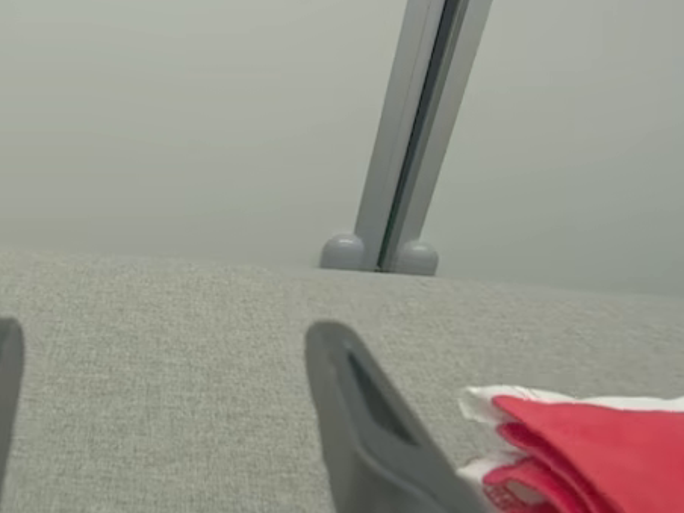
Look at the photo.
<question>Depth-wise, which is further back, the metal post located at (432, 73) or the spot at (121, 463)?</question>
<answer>the metal post located at (432, 73)</answer>
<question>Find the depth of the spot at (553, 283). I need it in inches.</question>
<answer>about 31.0 inches</answer>
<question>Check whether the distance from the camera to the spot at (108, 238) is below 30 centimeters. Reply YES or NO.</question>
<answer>NO</answer>
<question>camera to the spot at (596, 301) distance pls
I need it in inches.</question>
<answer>about 16.7 inches</answer>
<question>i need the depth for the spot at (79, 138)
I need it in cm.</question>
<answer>about 64.5 centimeters</answer>
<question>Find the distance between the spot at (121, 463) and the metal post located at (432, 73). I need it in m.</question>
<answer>about 0.516 meters</answer>
